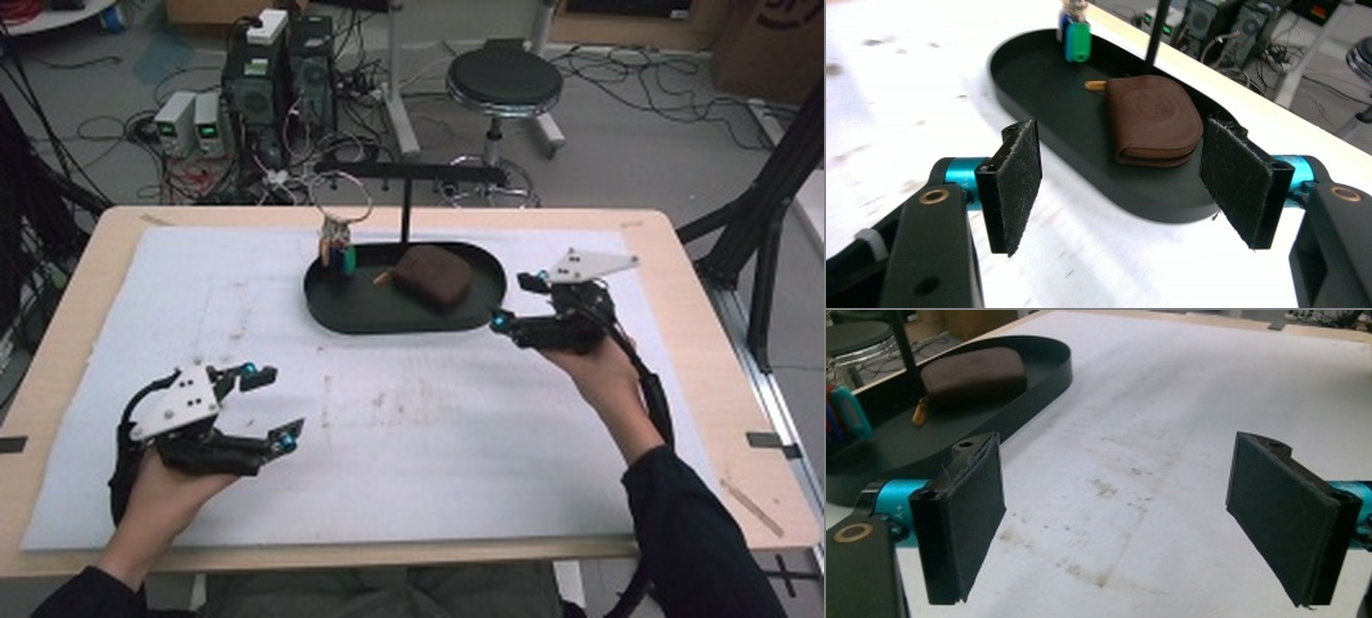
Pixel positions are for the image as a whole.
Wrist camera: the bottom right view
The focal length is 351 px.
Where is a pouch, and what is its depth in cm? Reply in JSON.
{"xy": [973, 375], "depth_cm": 36.4}
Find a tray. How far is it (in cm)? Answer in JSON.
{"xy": [1010, 410], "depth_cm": 30.8}
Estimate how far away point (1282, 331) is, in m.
0.51
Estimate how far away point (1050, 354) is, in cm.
44.1
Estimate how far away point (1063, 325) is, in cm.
58.9
